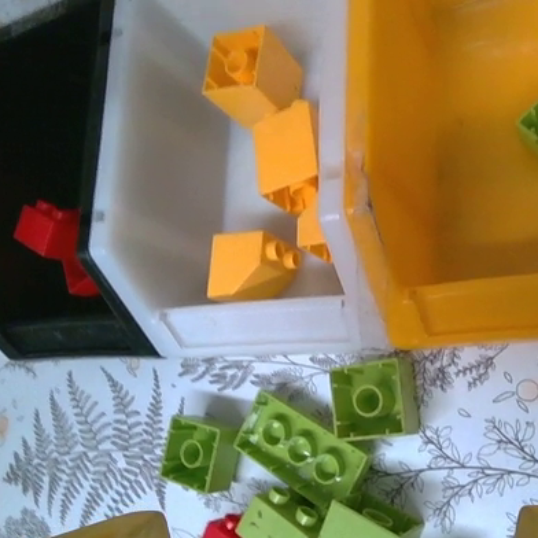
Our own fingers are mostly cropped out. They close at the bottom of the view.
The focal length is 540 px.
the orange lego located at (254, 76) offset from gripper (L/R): 3.8 centimetres left
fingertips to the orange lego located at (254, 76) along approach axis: 20.8 centimetres
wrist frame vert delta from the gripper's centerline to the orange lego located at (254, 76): 7.3 centimetres up
